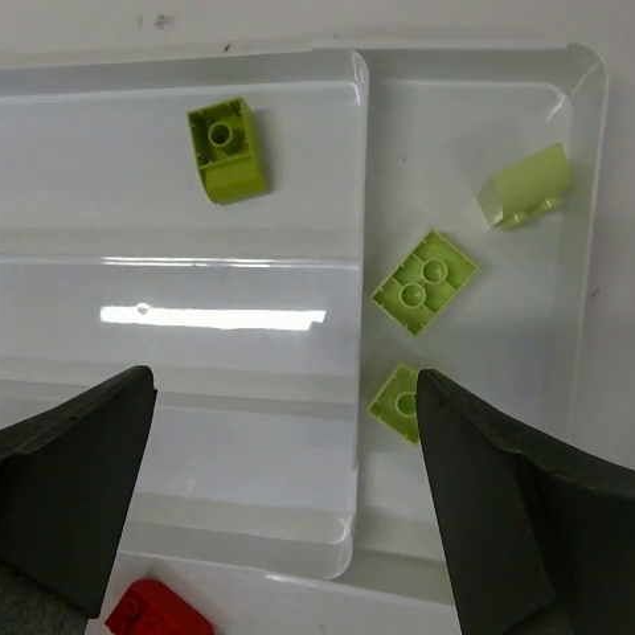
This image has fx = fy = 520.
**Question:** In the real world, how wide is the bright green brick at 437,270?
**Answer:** 3.1cm

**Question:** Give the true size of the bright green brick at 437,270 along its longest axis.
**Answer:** 4.6cm

